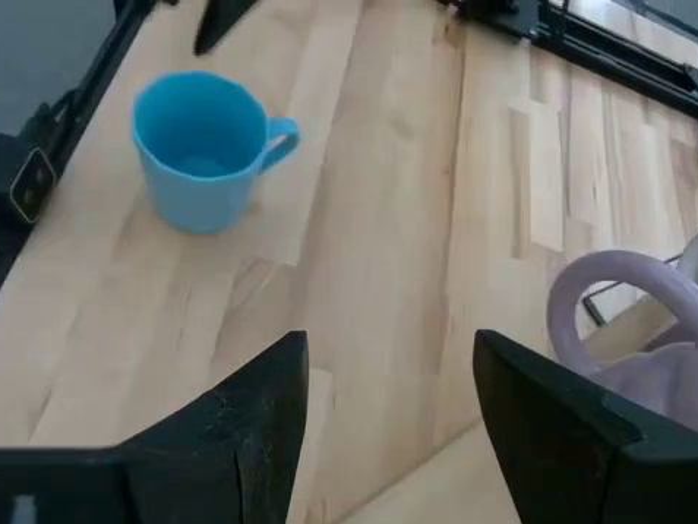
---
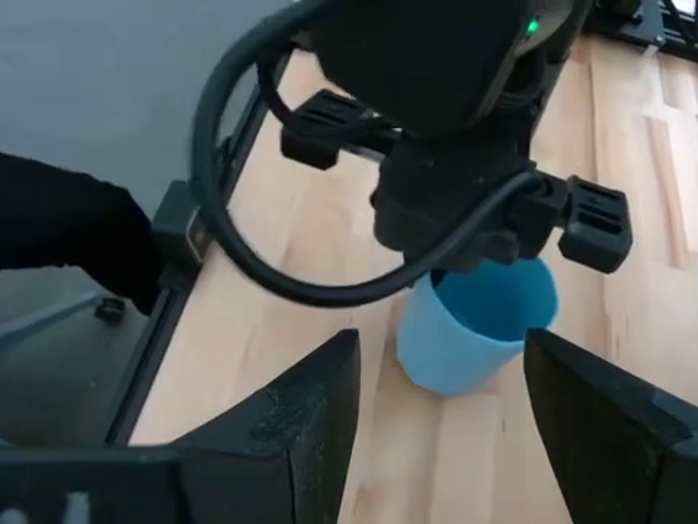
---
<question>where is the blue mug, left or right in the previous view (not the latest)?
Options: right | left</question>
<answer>left</answer>
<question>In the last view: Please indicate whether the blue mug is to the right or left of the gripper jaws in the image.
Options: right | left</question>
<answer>right</answer>
